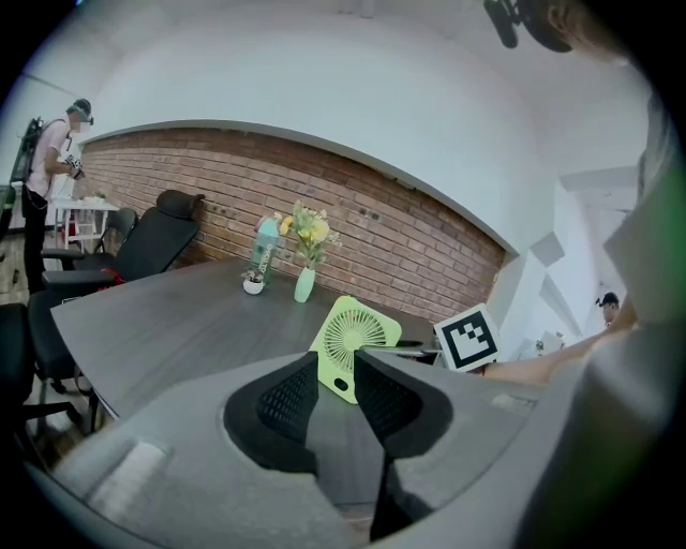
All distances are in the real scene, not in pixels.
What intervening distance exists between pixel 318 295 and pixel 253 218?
54.4 centimetres

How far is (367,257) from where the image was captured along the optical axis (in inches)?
34.18

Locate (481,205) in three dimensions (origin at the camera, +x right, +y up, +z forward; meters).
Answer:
(0.797, 0.385, 0.713)

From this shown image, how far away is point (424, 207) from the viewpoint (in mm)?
835

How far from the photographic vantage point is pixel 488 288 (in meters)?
0.97

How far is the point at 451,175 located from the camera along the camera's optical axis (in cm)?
67.5

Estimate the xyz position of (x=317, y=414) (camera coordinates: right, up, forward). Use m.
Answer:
(-0.037, -0.220, 0.203)

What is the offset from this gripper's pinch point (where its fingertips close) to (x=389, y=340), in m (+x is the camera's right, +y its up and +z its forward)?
(0.073, -0.062, 0.148)

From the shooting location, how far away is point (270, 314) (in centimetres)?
42.6

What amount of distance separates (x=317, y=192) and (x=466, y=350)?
855mm

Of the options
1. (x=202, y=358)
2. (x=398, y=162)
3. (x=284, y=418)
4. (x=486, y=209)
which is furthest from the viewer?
(x=486, y=209)

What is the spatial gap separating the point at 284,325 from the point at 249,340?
0.377 ft

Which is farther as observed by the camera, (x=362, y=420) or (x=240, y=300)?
(x=240, y=300)

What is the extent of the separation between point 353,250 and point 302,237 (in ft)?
1.19

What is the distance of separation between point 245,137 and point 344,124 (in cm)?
56.7

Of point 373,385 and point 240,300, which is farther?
point 240,300

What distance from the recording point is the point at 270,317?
412 mm

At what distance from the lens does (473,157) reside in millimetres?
657

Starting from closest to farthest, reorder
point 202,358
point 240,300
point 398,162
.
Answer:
point 202,358 → point 240,300 → point 398,162

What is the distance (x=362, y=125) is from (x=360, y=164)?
0.20 m

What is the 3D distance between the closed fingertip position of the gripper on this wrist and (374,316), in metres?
0.18

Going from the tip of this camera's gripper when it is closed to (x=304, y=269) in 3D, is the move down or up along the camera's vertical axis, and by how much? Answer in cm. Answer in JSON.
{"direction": "up", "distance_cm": 6.4}

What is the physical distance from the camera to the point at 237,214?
0.77 meters

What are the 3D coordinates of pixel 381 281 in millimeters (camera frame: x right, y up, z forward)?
(221, -49, 899)

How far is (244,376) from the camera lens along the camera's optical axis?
6.6 cm

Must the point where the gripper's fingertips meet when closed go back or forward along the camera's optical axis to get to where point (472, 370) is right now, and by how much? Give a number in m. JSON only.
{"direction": "forward", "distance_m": 0.032}
